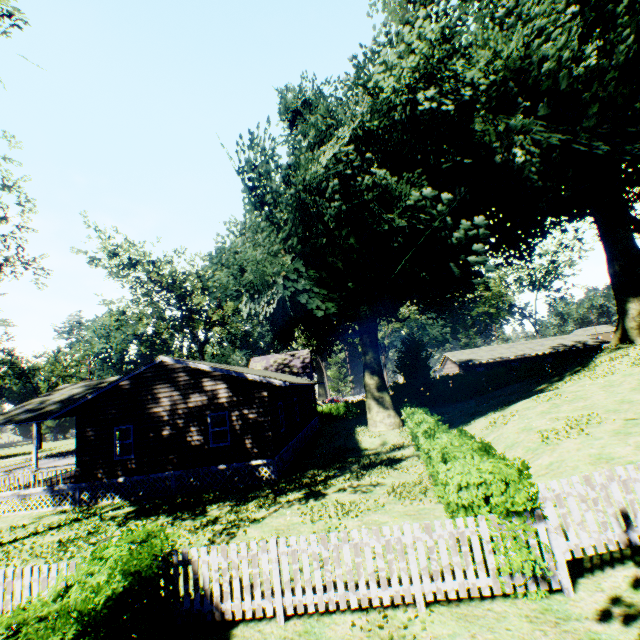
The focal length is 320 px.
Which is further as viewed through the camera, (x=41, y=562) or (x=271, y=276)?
(x=271, y=276)

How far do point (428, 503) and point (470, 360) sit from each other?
138 ft

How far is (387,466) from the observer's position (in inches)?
590

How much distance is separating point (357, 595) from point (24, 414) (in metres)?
20.5

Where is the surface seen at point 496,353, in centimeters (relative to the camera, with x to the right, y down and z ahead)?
(2699, 512, 4894)

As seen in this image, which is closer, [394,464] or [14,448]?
[394,464]

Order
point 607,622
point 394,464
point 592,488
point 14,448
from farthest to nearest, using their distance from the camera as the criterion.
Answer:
point 14,448 → point 394,464 → point 592,488 → point 607,622

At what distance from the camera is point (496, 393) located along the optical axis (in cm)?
3109

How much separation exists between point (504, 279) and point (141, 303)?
63.0m

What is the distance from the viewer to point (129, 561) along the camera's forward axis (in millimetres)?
5160

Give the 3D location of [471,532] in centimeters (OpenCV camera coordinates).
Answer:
(272, 382, 575)

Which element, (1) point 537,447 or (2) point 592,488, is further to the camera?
(1) point 537,447

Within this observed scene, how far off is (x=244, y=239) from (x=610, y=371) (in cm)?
2362

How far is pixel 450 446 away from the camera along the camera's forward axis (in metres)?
8.43

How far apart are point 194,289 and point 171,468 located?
2716cm

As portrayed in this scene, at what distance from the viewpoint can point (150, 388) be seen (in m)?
16.6

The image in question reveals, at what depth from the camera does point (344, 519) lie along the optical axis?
9875mm

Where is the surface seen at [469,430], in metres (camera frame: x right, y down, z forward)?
(8.56, 6.33, 18.33)

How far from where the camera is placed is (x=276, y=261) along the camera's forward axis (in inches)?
872

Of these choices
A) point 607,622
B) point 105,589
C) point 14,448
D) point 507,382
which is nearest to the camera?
point 105,589

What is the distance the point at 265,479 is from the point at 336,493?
16.0ft

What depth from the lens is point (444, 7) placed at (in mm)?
12695

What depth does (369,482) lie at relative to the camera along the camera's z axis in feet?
43.0
